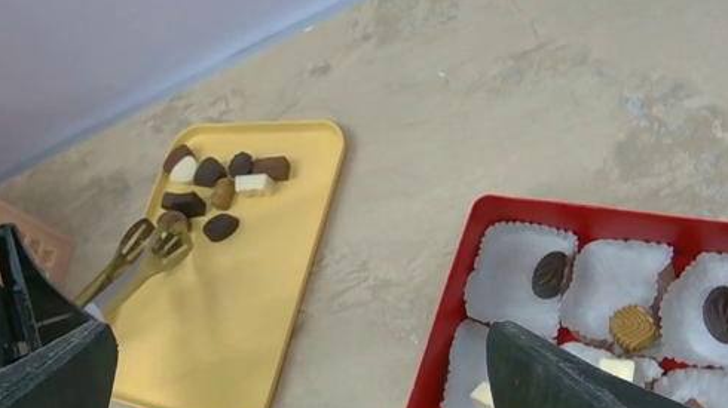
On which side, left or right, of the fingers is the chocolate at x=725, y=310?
Confirmed: right.

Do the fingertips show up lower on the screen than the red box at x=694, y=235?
Yes.

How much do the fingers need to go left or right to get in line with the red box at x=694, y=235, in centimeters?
About 25.3 cm to the right, I think.

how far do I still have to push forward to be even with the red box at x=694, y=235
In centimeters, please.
Approx. 19.5 cm.

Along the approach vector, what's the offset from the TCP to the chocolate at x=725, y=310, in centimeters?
Estimated 14.8 cm.

